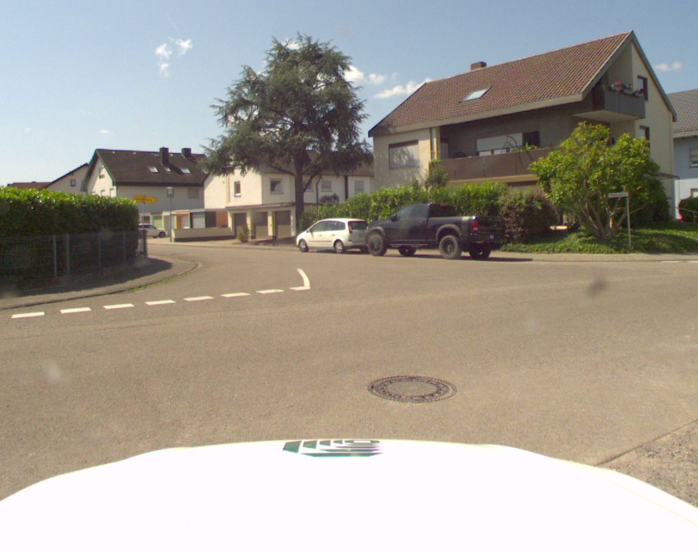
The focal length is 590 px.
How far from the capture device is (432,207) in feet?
73.5

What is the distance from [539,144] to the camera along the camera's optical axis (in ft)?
99.4

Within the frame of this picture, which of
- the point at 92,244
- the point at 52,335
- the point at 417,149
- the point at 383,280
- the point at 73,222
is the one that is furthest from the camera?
the point at 417,149

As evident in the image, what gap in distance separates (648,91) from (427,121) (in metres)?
11.9

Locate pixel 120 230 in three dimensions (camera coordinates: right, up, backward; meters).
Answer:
(-7.54, 1.49, -19.19)

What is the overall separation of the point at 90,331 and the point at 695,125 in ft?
147

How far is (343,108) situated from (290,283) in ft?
76.6

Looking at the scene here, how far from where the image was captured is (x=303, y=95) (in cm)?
3312

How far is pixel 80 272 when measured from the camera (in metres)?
16.0

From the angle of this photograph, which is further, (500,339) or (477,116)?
(477,116)

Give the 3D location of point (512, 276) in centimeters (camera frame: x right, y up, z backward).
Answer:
(373, 3, -1385)

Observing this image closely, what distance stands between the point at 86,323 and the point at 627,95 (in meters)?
28.2

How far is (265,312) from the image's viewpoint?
9.40 metres

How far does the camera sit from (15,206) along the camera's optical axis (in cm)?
1405

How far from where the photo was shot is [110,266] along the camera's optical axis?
18074 mm

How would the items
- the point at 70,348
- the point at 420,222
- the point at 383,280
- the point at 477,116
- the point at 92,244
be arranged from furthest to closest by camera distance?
the point at 477,116 > the point at 420,222 > the point at 92,244 > the point at 383,280 > the point at 70,348

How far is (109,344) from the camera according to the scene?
6.99 meters

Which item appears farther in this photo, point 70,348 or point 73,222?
point 73,222

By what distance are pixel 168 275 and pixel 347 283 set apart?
24.2 ft

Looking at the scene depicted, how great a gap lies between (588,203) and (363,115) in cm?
1879

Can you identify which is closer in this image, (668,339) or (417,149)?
(668,339)

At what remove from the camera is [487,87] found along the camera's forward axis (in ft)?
109

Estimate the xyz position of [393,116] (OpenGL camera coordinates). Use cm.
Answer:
(281, 1016, -3753)
